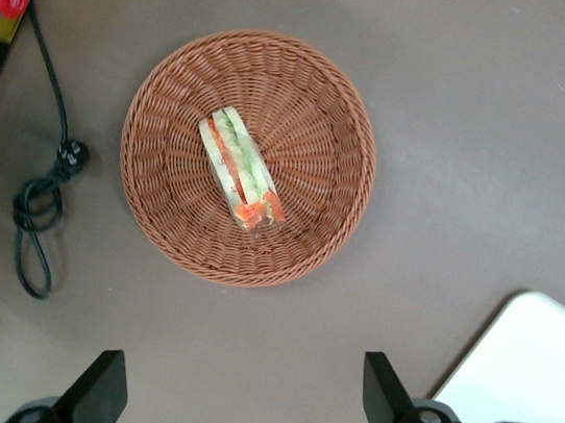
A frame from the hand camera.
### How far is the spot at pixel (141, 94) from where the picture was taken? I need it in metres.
About 0.458 m

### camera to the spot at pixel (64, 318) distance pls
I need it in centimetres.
About 56.0 cm

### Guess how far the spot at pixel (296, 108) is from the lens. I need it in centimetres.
About 49.4 cm

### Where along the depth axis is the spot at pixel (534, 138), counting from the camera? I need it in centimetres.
About 51.1 cm

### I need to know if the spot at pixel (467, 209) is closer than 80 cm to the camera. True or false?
True

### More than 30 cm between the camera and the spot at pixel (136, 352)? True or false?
True

